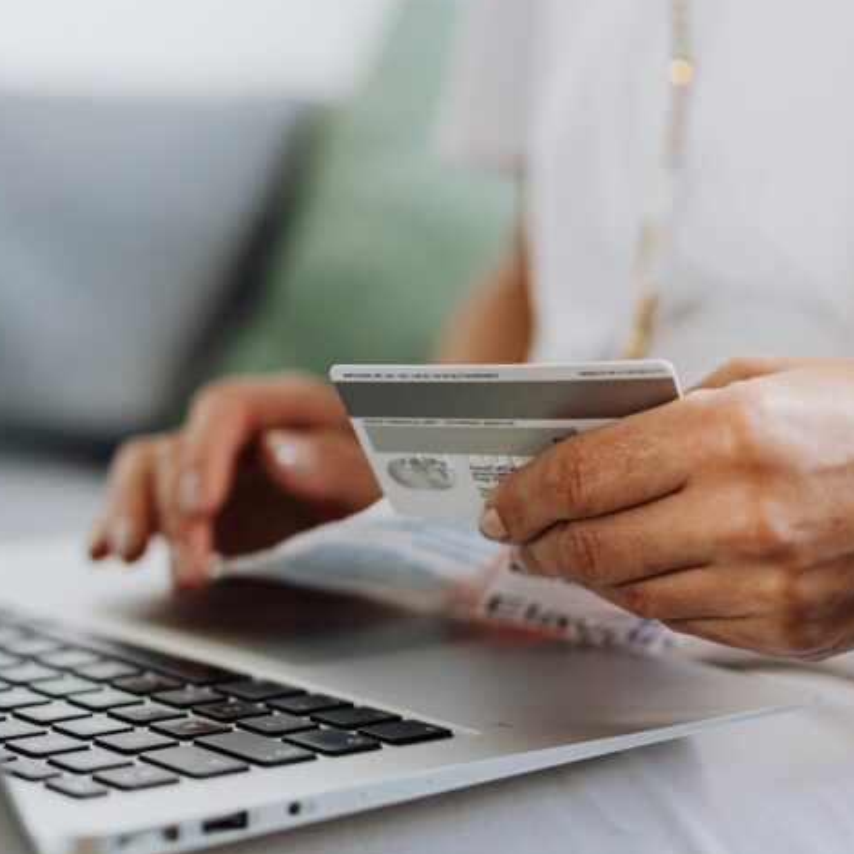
| camera range to the laptop keyboard at (140, 709) (mm) | 684 |
| range to the keyboard key at (158, 660) (mm) | 769 |
| the green cushion at (378, 218) rearward offset from point (310, 423) (mm) | 633 |
